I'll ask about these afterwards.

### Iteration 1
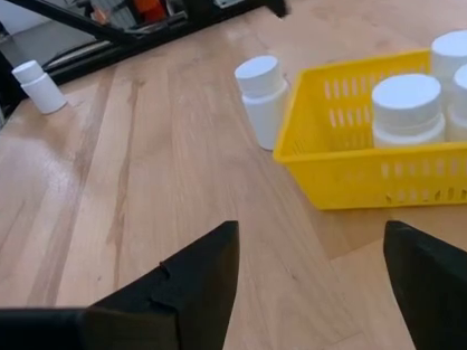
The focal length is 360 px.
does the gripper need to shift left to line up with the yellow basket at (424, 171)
no


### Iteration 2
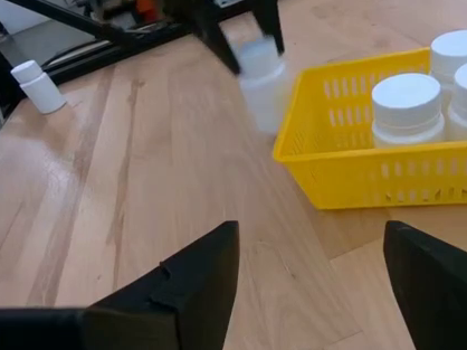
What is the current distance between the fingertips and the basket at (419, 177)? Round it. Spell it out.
five inches


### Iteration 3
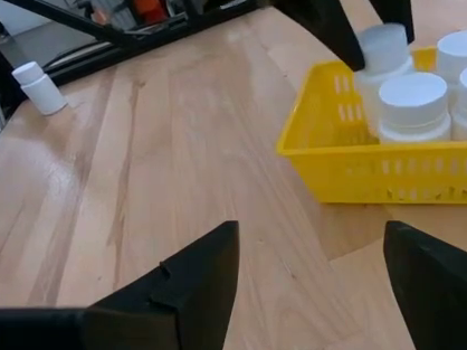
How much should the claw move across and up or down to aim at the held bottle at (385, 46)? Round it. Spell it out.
right: two inches, then up: two inches


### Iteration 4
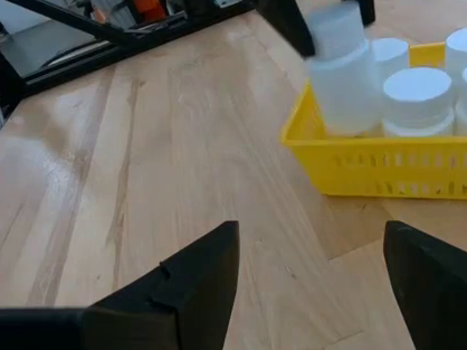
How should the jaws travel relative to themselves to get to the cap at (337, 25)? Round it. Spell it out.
right: one inch, then up: two inches, then forward: four inches

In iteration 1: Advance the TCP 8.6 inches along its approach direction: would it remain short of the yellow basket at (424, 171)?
no

